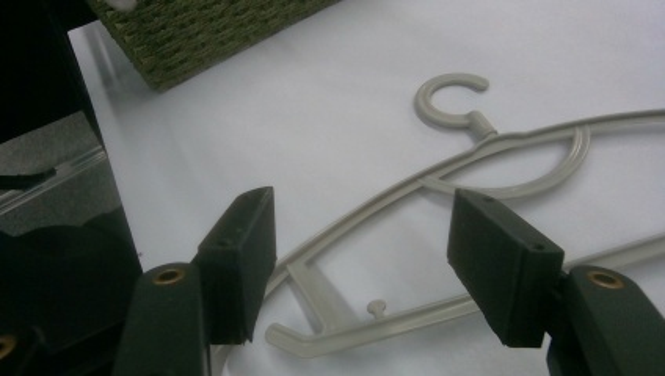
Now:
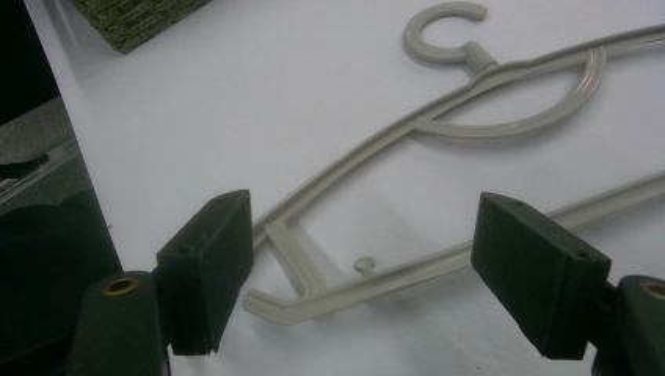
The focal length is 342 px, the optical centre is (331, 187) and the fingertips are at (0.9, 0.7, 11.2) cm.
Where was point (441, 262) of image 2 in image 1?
[445, 309]
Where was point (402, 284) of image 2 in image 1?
[410, 327]
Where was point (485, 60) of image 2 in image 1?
[486, 128]
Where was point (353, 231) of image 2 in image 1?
[367, 275]
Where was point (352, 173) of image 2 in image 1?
[366, 221]
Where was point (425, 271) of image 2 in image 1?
[431, 316]
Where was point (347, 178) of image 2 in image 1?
[362, 226]
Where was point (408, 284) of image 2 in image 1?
[416, 327]
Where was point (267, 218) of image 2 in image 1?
[289, 258]
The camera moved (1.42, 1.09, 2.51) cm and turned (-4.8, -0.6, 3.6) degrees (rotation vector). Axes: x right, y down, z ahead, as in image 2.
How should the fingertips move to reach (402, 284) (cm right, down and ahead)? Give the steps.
In image 1: (410, 327)
Lens distortion: small
With the camera's turn undone = (410, 327) rotated by (4.8, 0.6, -3.6) degrees = (419, 290)
Parallax in x = 419 - 402 = 17 px
Pixels from centre = 419 - 331 = 88 px
Depth = (focal length × move right - pixels from centre × move ahead) / parallax = (342 × 1.42 - 88 × 2.51) / 17 = (485.64 - 220.88) / 17 = 264.76 / 17 = 15.6 cm
Right of the camera = (x - centre x) × depth / focal length = (402 - 331) × 15.6 / 342 = 3.2 cm
Down from the camera = (y - centre y) × depth / focal length = (284 - 187) × 15.6 / 342 = 4.4 cm
Offset = (right, down, depth) - fingertips = (3.2, 4.4, 15.6) - (0.9, 0.7, 11.2) = (2.3, 3.7, 4.4) cm
Would closing now pinch that exact spot? no
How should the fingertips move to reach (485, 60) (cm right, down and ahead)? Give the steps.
In image 1: (486, 128)
Lens distortion: small
With the camera's turn undone = (486, 128) rotated by (4.8, 0.6, -3.6) degrees = (488, 88)
Parallax in y = 88 - 60 = 28 px
Pixels from centre = 88 - 187 = -99 px
Depth = (focal length × move down - pixels from centre × move ahead) / parallax = (342 × 1.09 - (-99) × 2.51) / 28 = (372.78 - (-248.49)) / 28 = 621.27 / 28 = 22.2 cm
Right of the camera ≈ 10.0 cm
Down from the camera ≈ -8.4 cm
Offset = (right, down, depth) - fingertips = (10.0, -8.4, 22.2) - (0.9, 0.7, 11.2) = (9.1, -9.1, 11.0) cm
Would closing now pinch that exact spot? no
